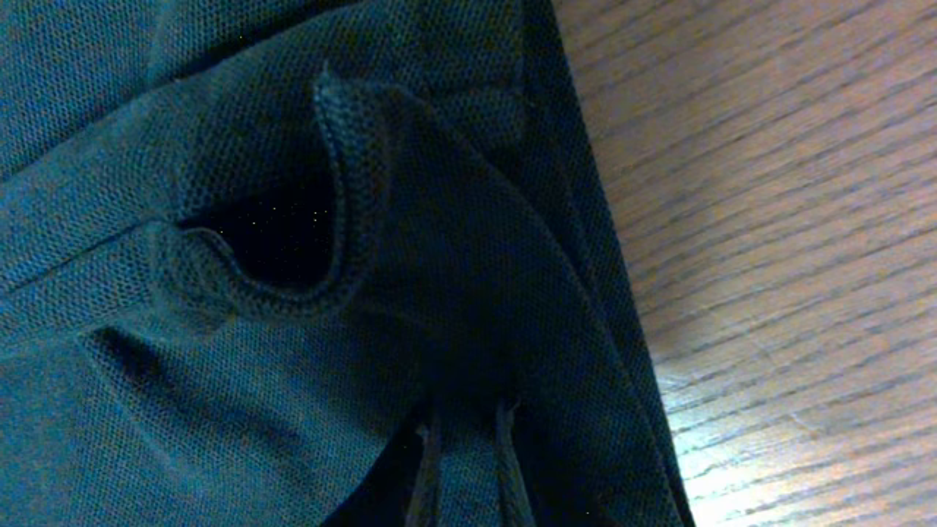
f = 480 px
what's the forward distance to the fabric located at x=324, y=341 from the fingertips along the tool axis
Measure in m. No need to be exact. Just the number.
0.01
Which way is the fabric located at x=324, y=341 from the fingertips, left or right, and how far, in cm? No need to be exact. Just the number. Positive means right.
-3
